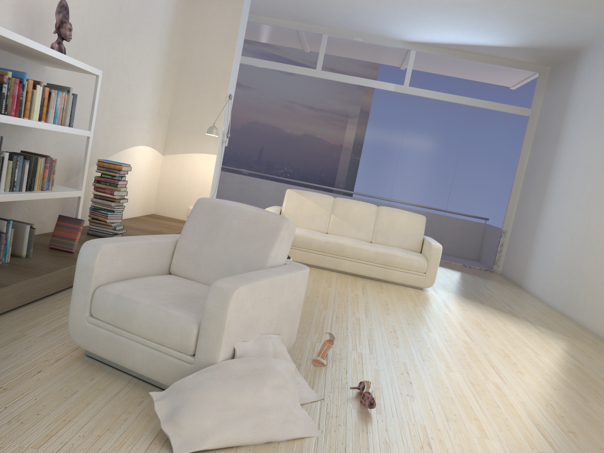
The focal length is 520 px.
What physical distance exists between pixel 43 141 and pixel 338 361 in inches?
115

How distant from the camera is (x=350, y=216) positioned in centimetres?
674

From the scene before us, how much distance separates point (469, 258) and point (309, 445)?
24.9ft

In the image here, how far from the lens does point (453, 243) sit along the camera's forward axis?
9.20m

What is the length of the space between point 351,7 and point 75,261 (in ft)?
18.9

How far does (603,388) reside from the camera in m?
3.77

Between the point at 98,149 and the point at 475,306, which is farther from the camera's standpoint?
the point at 475,306

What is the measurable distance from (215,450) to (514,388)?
2.21m

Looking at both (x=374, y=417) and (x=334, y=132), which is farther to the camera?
(x=334, y=132)

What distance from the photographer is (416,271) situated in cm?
614

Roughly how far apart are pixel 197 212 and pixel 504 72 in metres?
8.00

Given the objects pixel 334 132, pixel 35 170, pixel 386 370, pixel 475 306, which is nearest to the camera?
pixel 386 370

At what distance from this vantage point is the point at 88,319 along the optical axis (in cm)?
257

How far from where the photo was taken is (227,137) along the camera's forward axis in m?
6.95

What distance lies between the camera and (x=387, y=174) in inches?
362

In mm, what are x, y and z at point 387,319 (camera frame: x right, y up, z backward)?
(741, -802, -4515)

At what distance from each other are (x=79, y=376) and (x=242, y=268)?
0.95 m

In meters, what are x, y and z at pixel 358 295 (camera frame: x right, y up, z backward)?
(0.57, -0.69, -5.22)

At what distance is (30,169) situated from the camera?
342 centimetres

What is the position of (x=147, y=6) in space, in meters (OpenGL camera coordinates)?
(-1.64, 2.32, -5.53)

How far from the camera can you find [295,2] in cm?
798

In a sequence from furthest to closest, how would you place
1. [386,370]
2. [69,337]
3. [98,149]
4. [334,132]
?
[334,132]
[98,149]
[386,370]
[69,337]

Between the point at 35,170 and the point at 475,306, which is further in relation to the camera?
the point at 475,306
